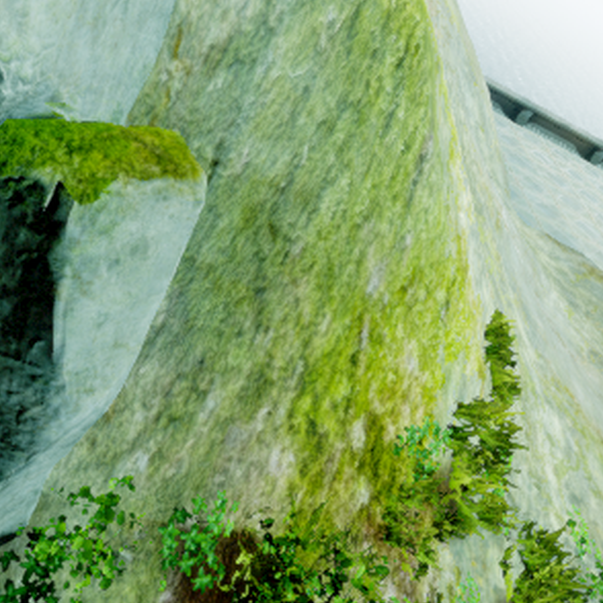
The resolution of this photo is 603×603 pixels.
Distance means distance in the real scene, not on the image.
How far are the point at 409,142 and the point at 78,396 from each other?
10.4 feet

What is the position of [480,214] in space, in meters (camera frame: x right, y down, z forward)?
(2.67, -1.34, 9.59)

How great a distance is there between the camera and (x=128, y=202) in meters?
2.78

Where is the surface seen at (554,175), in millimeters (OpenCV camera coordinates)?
(8631, -4371, 21683)

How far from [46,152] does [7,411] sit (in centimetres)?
121

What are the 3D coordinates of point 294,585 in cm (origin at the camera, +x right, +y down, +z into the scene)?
(-4, 195, 506)

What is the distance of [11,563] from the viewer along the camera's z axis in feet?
14.6

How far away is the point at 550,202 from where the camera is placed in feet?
63.7

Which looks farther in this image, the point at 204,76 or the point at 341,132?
the point at 341,132

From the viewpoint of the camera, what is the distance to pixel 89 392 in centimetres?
318

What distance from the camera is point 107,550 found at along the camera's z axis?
4513 mm

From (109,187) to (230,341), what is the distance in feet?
7.49

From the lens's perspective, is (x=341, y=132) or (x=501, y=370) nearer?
(x=341, y=132)

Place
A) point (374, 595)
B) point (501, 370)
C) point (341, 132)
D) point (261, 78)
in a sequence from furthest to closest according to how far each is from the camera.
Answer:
point (501, 370) → point (374, 595) → point (341, 132) → point (261, 78)

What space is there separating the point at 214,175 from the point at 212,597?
2912 millimetres

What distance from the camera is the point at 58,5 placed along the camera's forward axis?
8.17 feet

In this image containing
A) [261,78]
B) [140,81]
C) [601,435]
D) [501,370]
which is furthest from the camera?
[601,435]

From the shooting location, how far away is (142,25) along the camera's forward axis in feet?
11.5

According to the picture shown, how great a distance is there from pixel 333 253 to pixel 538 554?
4.43 meters

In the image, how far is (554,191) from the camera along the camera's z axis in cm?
2036

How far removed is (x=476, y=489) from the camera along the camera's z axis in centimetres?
645

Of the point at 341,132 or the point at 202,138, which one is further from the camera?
the point at 341,132

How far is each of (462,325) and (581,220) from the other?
49.4ft
